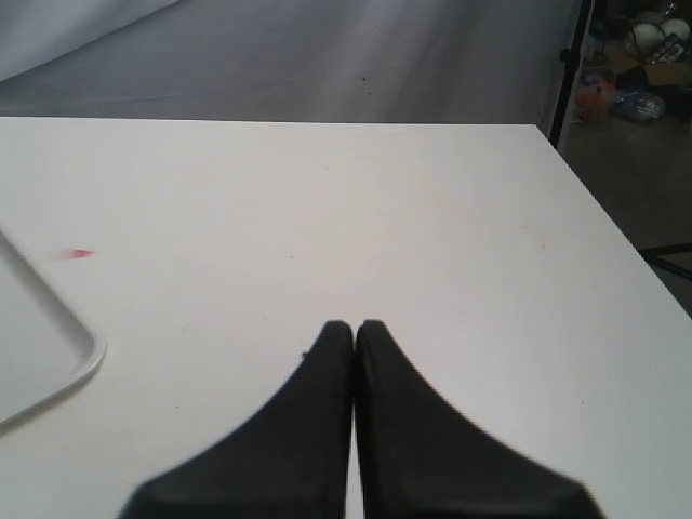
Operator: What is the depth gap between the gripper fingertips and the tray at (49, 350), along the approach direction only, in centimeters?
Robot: 22.8 centimetres
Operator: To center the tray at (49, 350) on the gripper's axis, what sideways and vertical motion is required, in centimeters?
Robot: 20.6 centimetres to the left, 13.1 centimetres down
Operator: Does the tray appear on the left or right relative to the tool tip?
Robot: Left
